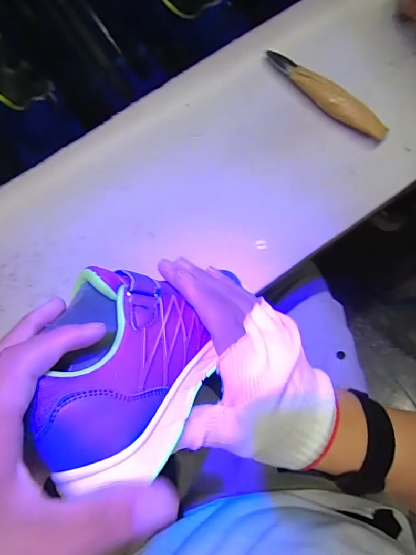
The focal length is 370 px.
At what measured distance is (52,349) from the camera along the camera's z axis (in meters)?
0.19

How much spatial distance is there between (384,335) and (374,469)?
38.41 inches

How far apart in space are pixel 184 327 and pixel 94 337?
0.07 metres

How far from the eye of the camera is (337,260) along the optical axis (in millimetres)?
1194

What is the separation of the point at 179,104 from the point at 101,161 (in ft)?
0.38

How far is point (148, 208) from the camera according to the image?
0.41m

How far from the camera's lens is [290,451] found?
25.9 centimetres

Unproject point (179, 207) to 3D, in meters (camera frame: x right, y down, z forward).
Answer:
(-0.032, -0.079, 0.417)

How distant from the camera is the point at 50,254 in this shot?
395 mm

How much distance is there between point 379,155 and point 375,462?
320 mm

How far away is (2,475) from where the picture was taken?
164 mm

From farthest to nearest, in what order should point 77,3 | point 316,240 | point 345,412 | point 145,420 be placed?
point 77,3, point 316,240, point 345,412, point 145,420

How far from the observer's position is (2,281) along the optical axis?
394mm

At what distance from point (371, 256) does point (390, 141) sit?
2.593 feet

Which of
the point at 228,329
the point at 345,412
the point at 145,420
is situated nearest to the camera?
the point at 145,420

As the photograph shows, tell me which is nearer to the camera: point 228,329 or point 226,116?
point 228,329

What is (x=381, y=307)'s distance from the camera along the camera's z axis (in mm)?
1151

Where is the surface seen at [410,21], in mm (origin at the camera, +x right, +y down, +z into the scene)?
(244, -308, 445)

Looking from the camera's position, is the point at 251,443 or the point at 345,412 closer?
the point at 251,443

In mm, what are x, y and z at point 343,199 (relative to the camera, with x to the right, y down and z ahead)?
(152, -88, 414)

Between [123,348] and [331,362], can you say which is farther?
[331,362]

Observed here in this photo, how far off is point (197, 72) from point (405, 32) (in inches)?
10.15

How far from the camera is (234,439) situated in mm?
249
